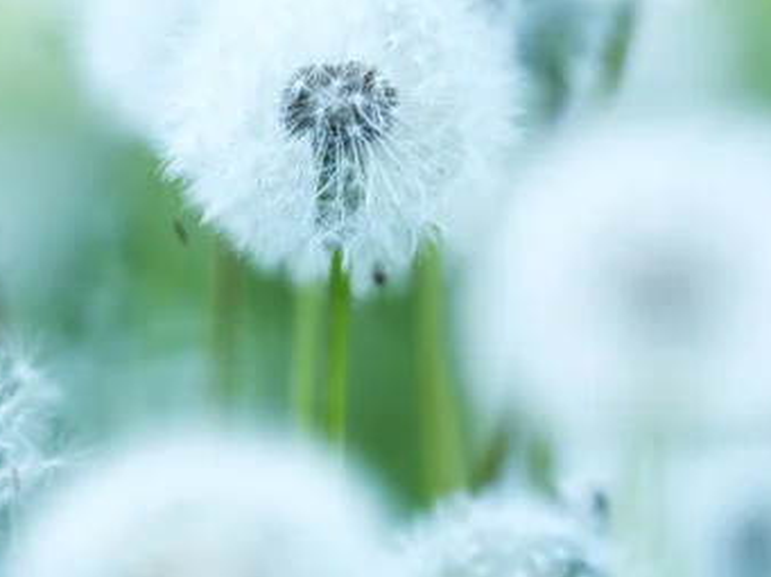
The camera depth at the point at <650, 517> is 0.382m.
From the lens, the dark center of seed head at pixel <338, 105> is about 0.356m away.
From the viewpoint of this photo, the point at <100, 478> is 0.388m away.
From the dark center of seed head at pixel <338, 105> to the point at <593, 35> it is 0.067m.
